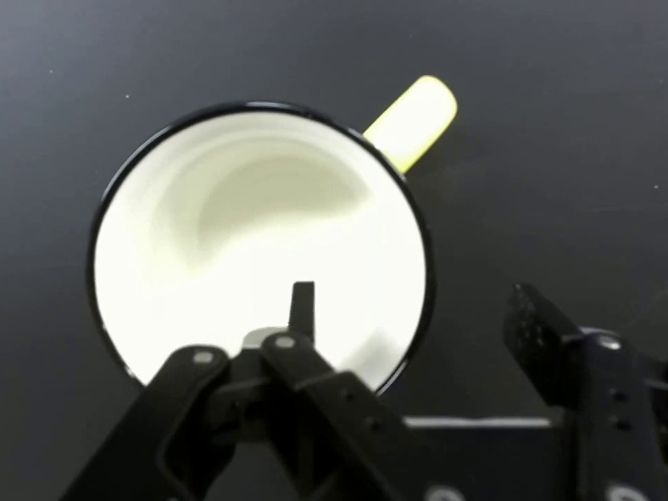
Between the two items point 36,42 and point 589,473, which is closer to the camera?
point 589,473

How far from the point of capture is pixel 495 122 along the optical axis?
217mm

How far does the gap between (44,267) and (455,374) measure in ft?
0.625

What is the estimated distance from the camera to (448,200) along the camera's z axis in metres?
0.222

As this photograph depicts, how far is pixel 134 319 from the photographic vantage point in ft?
0.479

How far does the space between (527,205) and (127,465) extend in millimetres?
191

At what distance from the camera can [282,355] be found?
0.381 ft

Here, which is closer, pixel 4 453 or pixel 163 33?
pixel 163 33

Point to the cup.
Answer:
(264, 188)

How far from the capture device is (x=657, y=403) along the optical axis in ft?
0.372

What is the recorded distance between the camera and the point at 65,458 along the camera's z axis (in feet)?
0.782

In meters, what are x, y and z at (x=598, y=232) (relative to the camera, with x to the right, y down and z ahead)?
(0.115, -0.008, 0.225)

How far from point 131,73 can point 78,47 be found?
23mm

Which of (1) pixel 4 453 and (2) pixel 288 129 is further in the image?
(1) pixel 4 453

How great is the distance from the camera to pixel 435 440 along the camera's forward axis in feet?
0.281

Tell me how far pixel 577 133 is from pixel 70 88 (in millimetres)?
214

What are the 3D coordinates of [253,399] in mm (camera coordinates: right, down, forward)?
(-18, 34, 114)

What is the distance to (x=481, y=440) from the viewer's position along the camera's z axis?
0.093 m
